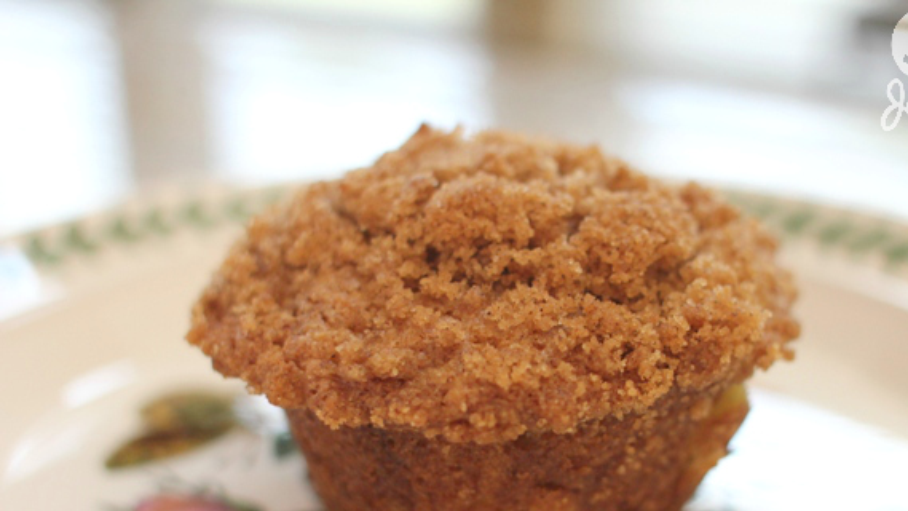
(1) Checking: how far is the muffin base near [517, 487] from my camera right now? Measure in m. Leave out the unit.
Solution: 0.188
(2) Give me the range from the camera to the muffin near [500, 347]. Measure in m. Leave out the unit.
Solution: 0.178
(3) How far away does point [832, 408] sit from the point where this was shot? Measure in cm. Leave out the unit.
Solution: 24.1
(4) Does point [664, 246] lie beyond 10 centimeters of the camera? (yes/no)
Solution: yes
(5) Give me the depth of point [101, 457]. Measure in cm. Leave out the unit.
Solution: 22.5
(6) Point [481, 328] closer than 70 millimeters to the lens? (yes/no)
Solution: no
